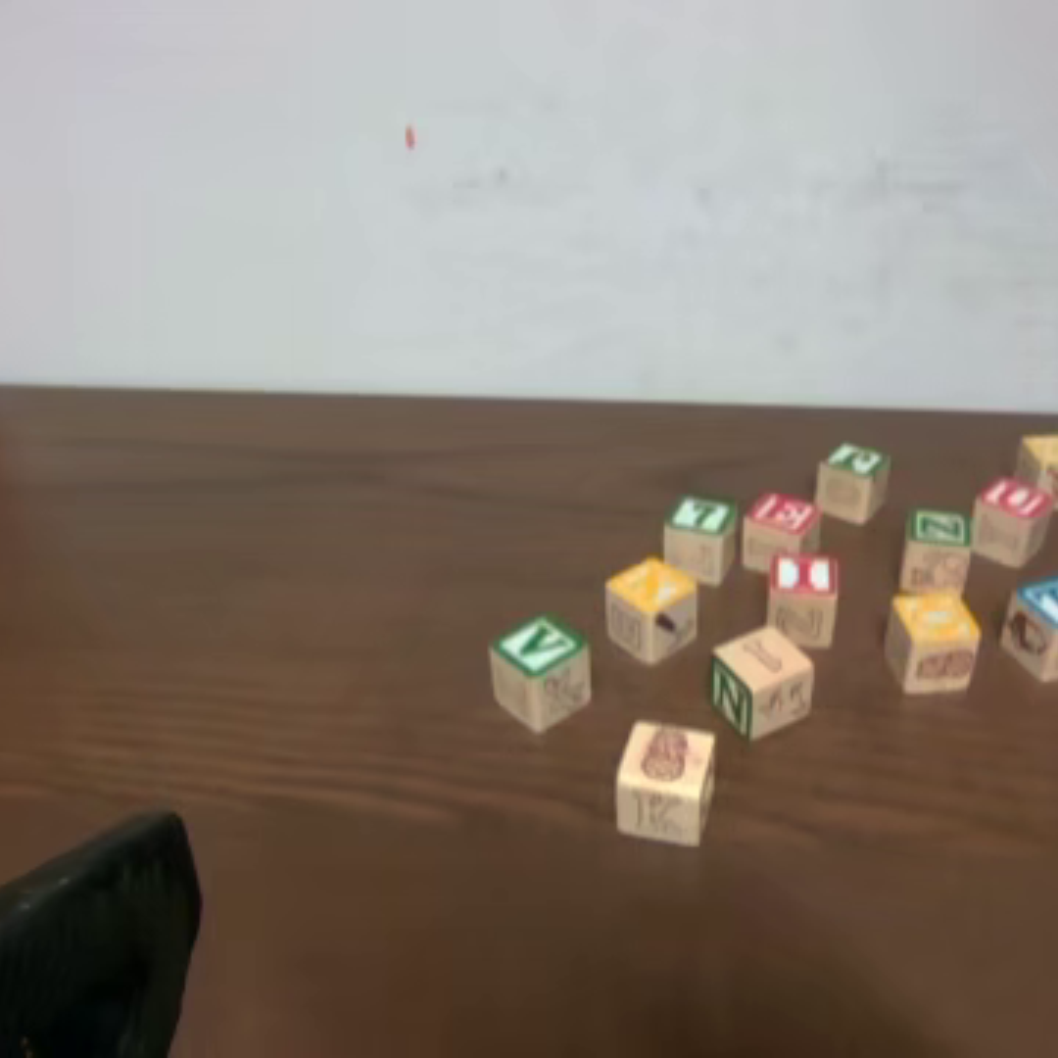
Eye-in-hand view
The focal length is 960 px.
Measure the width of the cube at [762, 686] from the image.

0.044 metres.

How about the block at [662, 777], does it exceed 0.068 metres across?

No.

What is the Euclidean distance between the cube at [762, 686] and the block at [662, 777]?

0.060 metres.

